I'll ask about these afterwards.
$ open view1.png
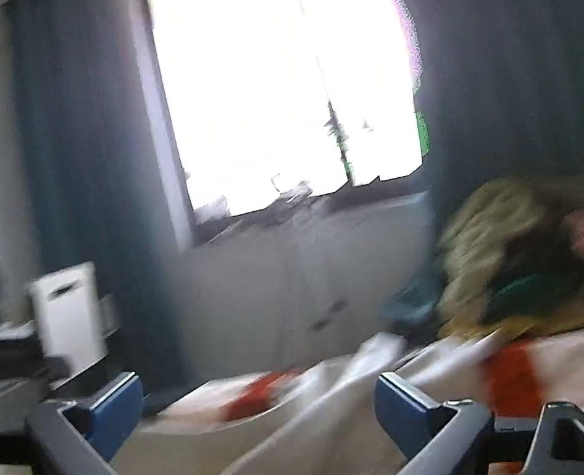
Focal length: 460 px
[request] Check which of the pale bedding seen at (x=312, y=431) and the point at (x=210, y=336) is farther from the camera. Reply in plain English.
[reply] As for the pale bedding seen at (x=312, y=431) and the point at (x=210, y=336), the farther away is the point at (x=210, y=336).
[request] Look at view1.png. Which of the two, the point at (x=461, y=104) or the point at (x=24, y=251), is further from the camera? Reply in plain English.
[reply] Of the pair the point at (x=461, y=104) and the point at (x=24, y=251), the one farther out is the point at (x=24, y=251).
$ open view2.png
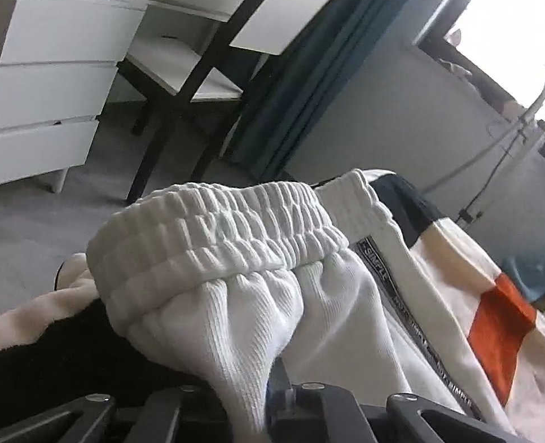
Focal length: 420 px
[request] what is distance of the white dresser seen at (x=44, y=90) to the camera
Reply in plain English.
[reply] Looking through the camera, the white dresser seen at (x=44, y=90) is about 2.8 feet away.
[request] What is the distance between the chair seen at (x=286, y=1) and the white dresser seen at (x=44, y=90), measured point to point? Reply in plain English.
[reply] From the chair seen at (x=286, y=1) to the white dresser seen at (x=44, y=90) it is 2.2 feet.
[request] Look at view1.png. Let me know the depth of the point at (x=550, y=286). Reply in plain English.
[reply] From where the picture was taken, the point at (x=550, y=286) is about 4.1 feet away.
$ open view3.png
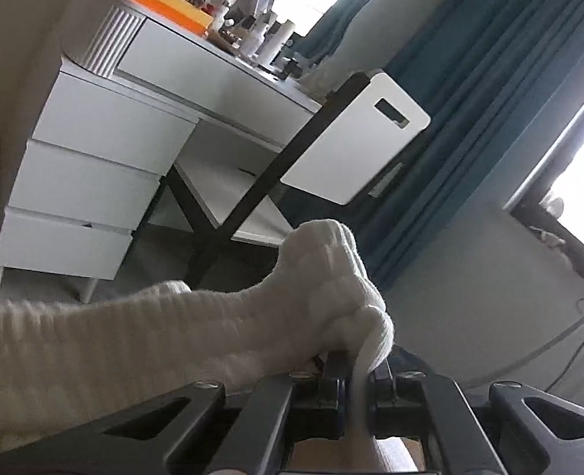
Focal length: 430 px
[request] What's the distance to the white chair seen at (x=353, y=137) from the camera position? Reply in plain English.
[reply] The range from the camera to the white chair seen at (x=353, y=137) is 3.6 feet.
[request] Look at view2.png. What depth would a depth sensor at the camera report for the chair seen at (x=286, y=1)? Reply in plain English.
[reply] The depth of the chair seen at (x=286, y=1) is 3.4 feet.
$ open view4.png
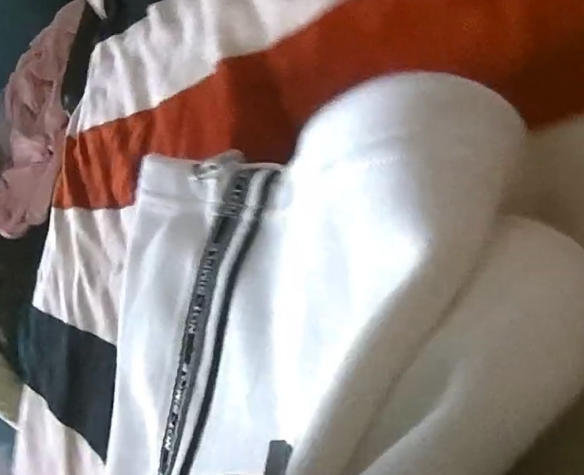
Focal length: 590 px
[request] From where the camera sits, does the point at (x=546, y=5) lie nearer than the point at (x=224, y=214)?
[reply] Yes
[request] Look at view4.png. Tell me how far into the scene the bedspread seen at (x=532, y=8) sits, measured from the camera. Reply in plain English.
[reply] The bedspread seen at (x=532, y=8) sits 0.5 feet from the camera.
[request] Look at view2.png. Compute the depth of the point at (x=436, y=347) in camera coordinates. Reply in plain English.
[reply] The point at (x=436, y=347) has a depth from the camera of 1.0 feet.
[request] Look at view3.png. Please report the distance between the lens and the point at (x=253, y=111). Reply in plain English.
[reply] The range from the camera to the point at (x=253, y=111) is 3.5 feet.
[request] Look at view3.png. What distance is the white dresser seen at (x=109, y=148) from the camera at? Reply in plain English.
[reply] The white dresser seen at (x=109, y=148) appears at a camera distance of 3.0 feet.
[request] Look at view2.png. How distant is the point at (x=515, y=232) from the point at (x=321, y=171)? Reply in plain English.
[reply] The point at (x=321, y=171) and the point at (x=515, y=232) are 2.9 feet apart.
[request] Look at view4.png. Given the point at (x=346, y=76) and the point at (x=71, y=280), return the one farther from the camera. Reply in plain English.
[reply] Depth comparison of the point at (x=346, y=76) and the point at (x=71, y=280): the farther is the point at (x=71, y=280).
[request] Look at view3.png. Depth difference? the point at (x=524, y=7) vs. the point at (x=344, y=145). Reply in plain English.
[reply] Taking the point at (x=344, y=145) as the reference, the point at (x=524, y=7) is farther away by 1.0 feet.
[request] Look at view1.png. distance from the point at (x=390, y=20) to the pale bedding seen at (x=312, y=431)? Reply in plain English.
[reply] A straight line from the point at (x=390, y=20) to the pale bedding seen at (x=312, y=431) would be 5.5 feet long.
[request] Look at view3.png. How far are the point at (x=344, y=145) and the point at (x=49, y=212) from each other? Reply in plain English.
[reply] The estimated distance from the point at (x=49, y=212) to the point at (x=344, y=145) is 2.5 feet.
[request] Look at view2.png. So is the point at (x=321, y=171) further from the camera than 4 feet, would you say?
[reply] Yes
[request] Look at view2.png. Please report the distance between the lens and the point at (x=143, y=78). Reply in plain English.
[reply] The camera is separated from the point at (x=143, y=78) by 3.8 feet.
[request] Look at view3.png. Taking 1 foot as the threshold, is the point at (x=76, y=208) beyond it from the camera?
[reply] Yes
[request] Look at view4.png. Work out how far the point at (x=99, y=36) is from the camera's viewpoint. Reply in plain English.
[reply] Measured from the camera, the point at (x=99, y=36) is 2.2 feet away.
